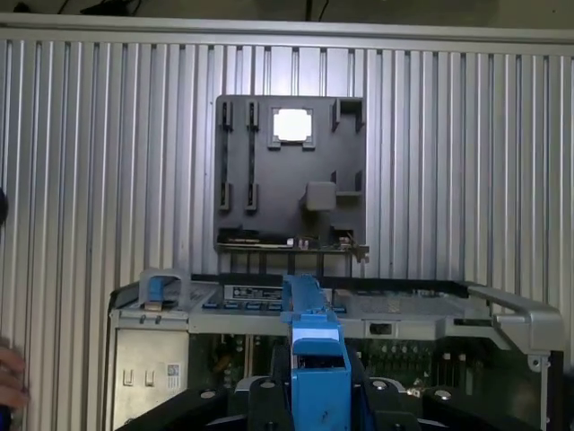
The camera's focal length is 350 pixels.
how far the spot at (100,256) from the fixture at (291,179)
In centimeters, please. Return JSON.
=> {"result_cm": 28.2}
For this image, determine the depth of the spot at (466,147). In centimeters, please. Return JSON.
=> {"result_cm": 49.0}
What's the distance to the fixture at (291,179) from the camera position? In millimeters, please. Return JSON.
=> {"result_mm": 481}
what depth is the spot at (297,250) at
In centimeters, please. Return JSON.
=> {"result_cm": 40.7}
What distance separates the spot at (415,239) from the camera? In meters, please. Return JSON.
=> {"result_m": 0.485}
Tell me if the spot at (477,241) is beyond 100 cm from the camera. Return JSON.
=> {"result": false}
